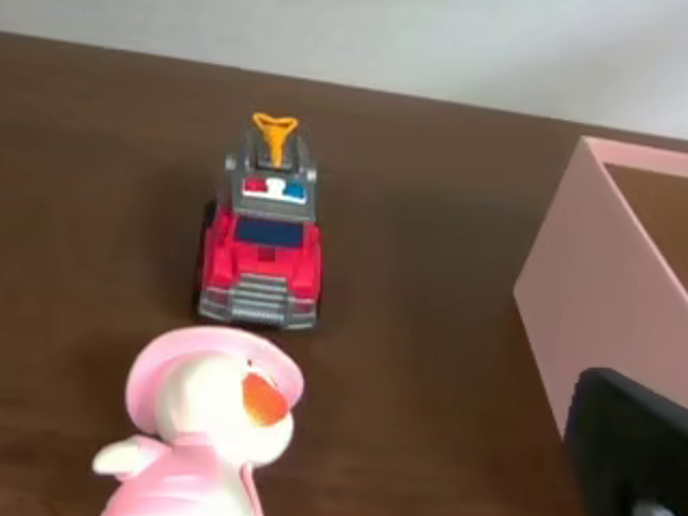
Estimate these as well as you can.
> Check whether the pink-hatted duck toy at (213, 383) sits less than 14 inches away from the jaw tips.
Yes
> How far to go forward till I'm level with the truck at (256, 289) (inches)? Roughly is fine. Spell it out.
Eight inches
